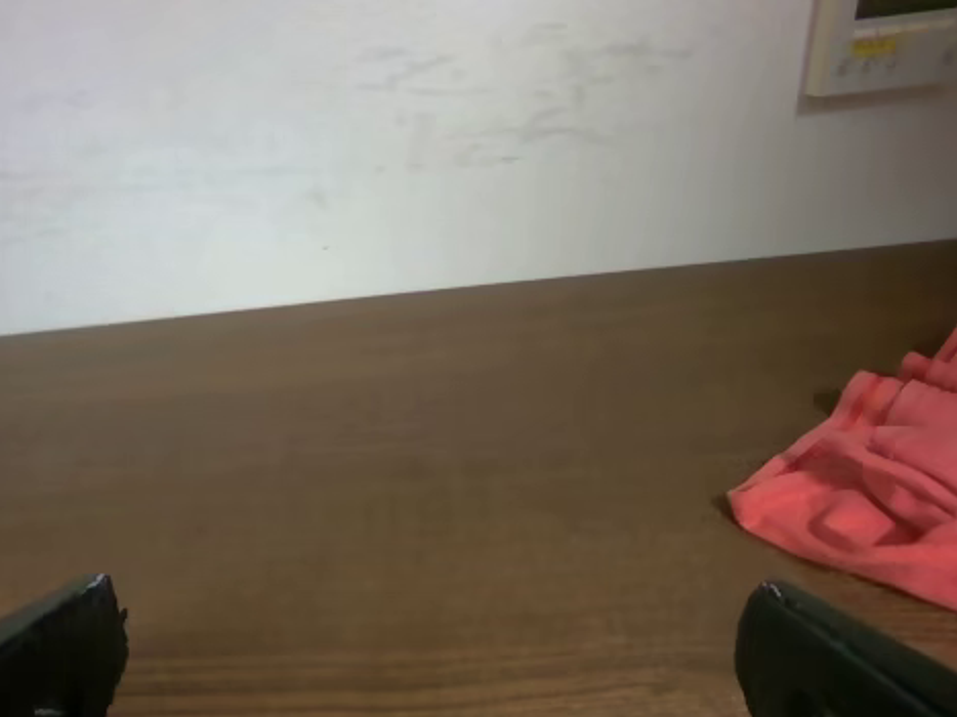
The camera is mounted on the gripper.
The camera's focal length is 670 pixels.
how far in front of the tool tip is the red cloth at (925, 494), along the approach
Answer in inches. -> 7.6
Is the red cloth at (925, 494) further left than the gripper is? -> No.
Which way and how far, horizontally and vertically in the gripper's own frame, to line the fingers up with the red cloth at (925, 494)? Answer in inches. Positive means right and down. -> [9.3, 4.6]
